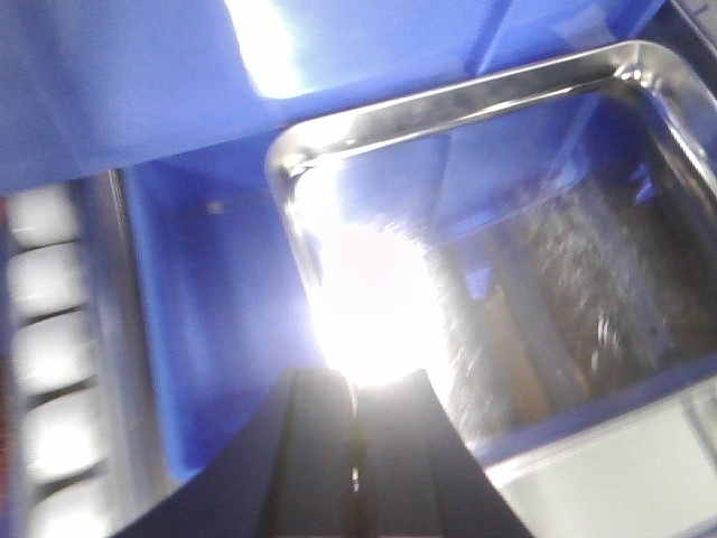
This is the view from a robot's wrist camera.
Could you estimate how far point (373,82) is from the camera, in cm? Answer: 29.8
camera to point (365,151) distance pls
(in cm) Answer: 32.8
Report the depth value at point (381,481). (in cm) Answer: 8.1
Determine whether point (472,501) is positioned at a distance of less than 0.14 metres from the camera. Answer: yes
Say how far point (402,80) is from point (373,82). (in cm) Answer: 1.9
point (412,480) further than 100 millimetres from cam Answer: no
